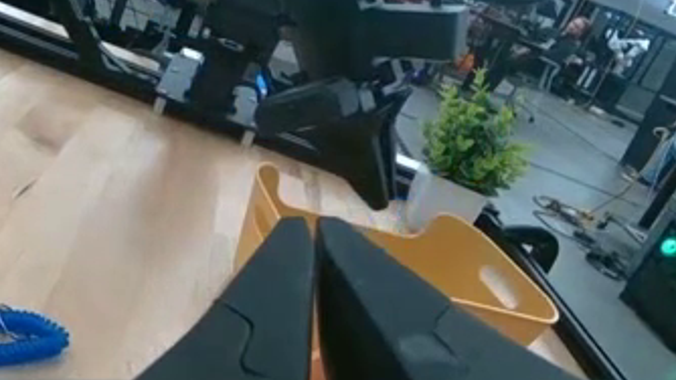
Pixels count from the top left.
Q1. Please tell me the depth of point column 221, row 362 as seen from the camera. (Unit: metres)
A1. 0.062 m

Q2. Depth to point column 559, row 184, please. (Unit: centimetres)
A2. 430.8 cm

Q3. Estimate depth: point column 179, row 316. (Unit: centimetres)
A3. 41.3 cm

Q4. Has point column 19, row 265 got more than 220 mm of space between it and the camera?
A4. Yes

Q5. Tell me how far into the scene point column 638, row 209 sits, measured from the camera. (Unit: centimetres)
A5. 424.8 cm

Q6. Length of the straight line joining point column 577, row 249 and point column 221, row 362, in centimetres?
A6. 424.8 cm

